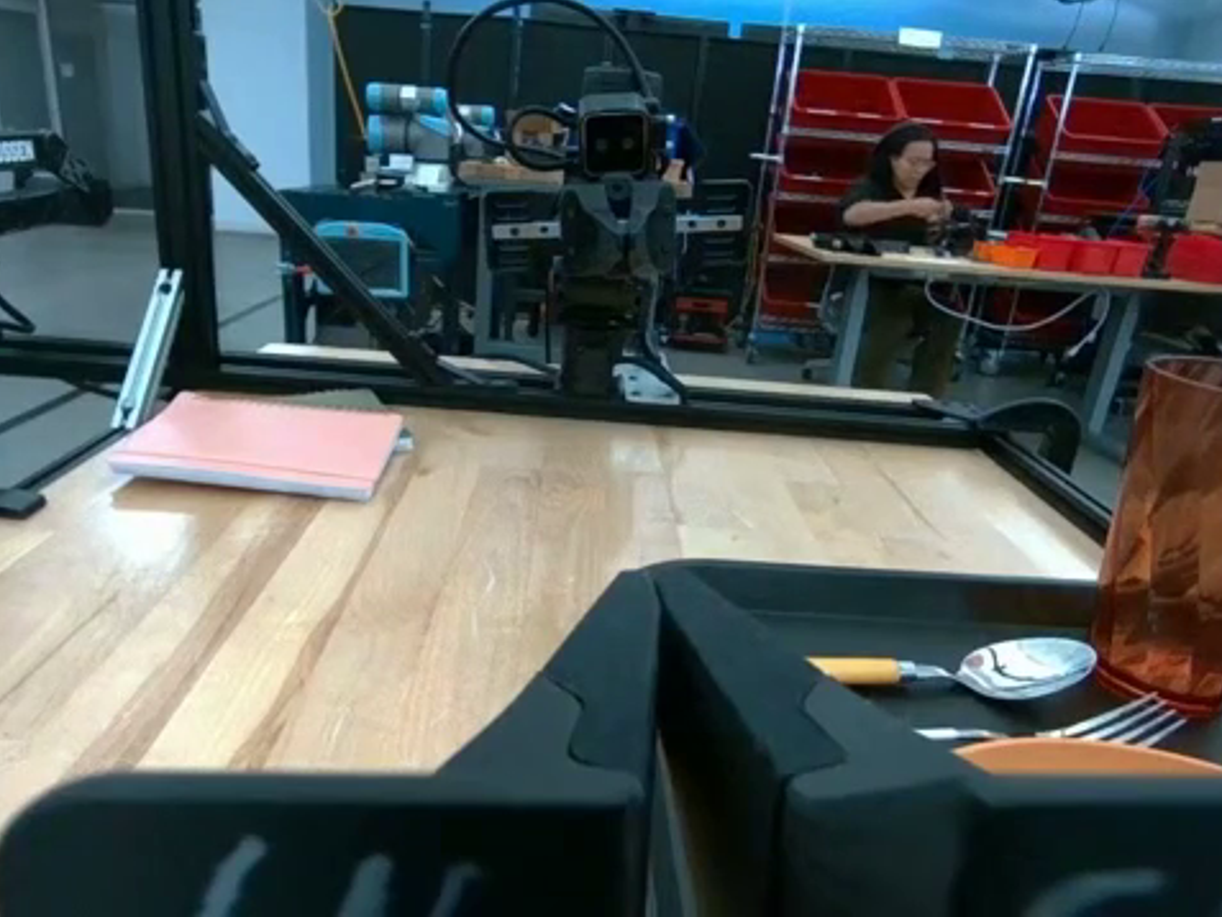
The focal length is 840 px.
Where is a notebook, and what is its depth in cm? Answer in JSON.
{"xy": [224, 441], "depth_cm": 58.8}
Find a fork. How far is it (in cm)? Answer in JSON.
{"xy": [1146, 721], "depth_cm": 38.1}
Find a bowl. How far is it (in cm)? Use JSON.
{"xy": [1020, 754], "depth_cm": 30.3}
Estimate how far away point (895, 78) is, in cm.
369.6
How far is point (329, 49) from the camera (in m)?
4.444
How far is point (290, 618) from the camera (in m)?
0.414
